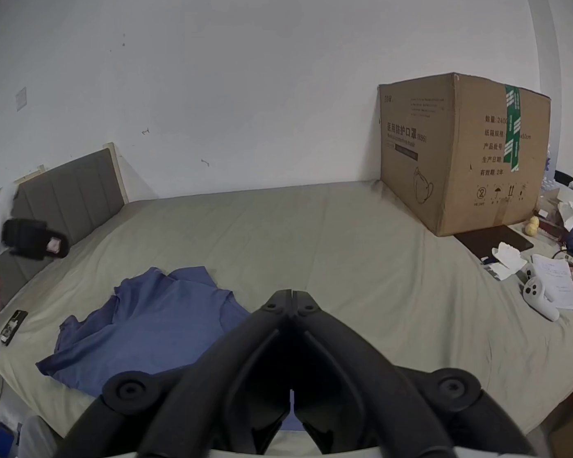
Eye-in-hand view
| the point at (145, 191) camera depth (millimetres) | 1231 |
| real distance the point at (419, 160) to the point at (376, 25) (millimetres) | 738 |
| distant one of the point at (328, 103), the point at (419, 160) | point at (328, 103) |
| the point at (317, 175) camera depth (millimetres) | 1174 |
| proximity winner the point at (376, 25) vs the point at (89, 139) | point at (376, 25) |
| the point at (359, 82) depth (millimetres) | 933 |
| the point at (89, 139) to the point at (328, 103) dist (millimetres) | 1462 |
